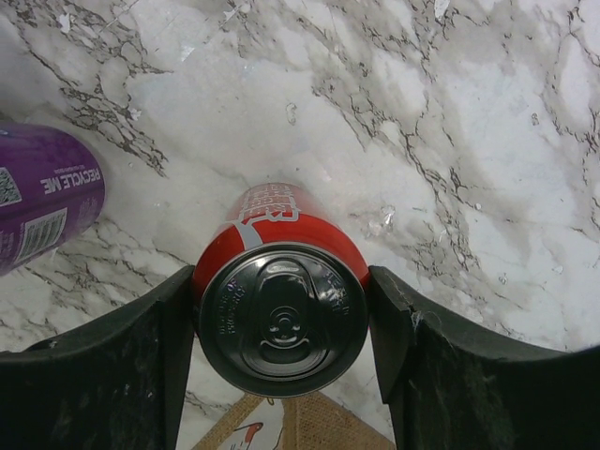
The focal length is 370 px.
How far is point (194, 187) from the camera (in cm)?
22.0
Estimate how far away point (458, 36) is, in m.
0.212
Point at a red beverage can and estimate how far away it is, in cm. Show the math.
Location: (282, 277)
Opposite edges: (193, 290), (364, 290)
Apparent size = 364 - 193 = 171 px
Physical size ≈ 5.5 cm
Depth = focal length * physical size / apparent size = 370 * 5.5 / 171 = 11.9 cm
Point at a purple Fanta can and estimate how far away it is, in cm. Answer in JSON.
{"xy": [51, 175], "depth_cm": 15.8}
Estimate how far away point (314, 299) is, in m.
0.116
